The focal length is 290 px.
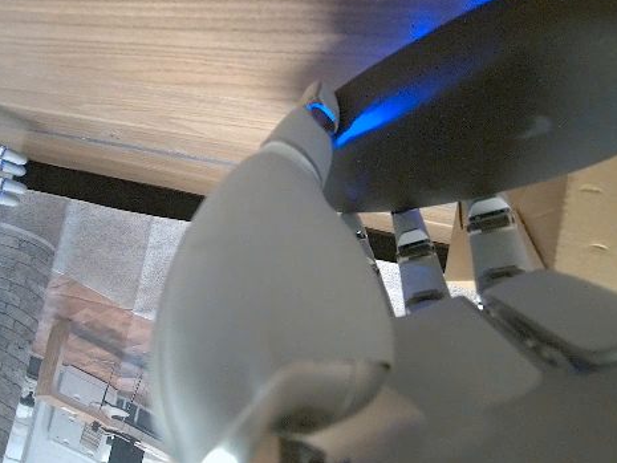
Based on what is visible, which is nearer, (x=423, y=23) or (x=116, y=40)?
(x=423, y=23)

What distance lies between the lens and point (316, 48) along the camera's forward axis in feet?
0.532

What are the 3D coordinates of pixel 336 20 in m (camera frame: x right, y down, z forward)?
(0.013, -0.090, 0.142)

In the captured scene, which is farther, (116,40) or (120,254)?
(120,254)

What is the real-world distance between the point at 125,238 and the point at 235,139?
1.516 feet

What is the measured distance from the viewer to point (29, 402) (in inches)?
23.65

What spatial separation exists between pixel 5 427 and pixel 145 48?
862 millimetres

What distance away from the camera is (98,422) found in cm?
57.1

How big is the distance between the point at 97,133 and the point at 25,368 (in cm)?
57.6

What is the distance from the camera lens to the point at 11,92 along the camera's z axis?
321 millimetres

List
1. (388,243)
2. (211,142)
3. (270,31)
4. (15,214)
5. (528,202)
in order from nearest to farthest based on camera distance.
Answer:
(270,31), (528,202), (211,142), (388,243), (15,214)

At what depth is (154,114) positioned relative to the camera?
29.2 cm

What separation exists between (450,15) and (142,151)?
1.421 feet

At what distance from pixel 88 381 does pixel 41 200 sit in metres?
0.404

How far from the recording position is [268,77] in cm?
19.5

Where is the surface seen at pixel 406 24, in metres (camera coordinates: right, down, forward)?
(0.043, -0.084, 0.137)

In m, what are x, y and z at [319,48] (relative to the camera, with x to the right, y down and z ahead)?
(0.005, -0.090, 0.162)

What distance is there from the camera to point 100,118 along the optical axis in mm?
337

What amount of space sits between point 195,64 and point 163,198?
526mm

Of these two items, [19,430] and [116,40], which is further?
[19,430]

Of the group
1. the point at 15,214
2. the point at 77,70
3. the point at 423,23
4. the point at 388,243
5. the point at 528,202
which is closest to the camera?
the point at 423,23

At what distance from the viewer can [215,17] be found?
156 mm

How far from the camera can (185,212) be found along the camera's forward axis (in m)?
0.637
